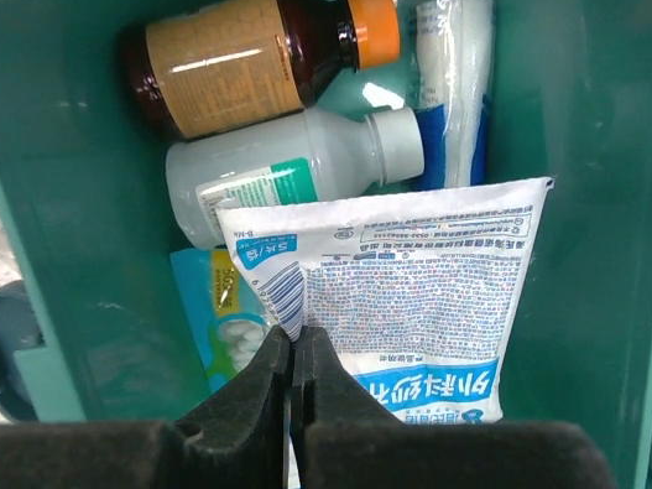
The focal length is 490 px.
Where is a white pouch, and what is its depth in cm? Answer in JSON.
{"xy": [410, 277], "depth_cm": 14.0}
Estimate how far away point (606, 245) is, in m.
0.142
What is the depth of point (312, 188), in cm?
18.5
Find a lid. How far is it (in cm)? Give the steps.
Position in the image: (371, 5)
Endpoints: (355, 28), (398, 20)
Size in the image = sqrt((398 - 355)^2 + (28 - 20)^2) = 44 px
Real size: about 1.6 cm
Distance = focal length * real size / size in the image = 490 * 1.6 / 44 = 17.8 cm
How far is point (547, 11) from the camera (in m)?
0.149
